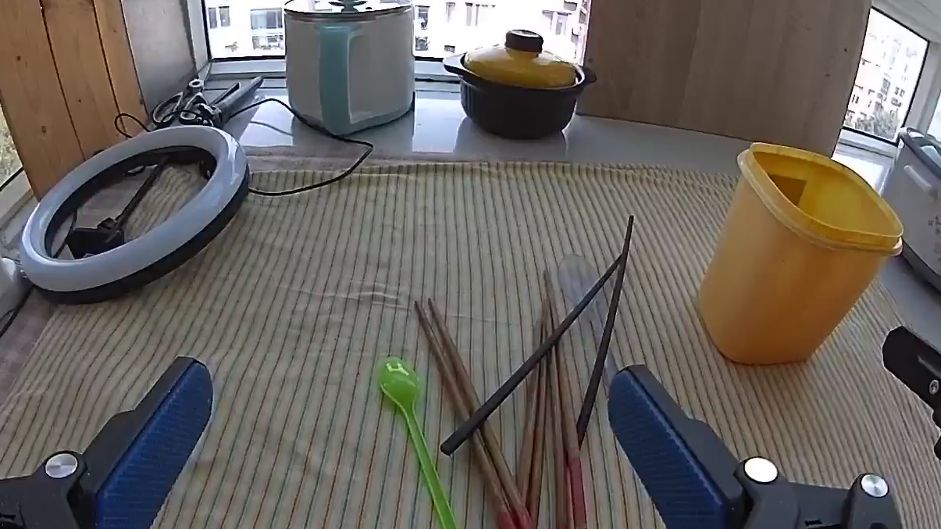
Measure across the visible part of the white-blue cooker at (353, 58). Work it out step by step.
Actual size ~ 16.0 cm
Edges: (285, 60), (414, 57)
Size in the image = sqrt((414 - 285)**2 + (60 - 57)**2) = 129 px
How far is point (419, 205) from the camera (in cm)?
45.6
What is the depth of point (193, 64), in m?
0.715
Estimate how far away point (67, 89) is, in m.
0.440
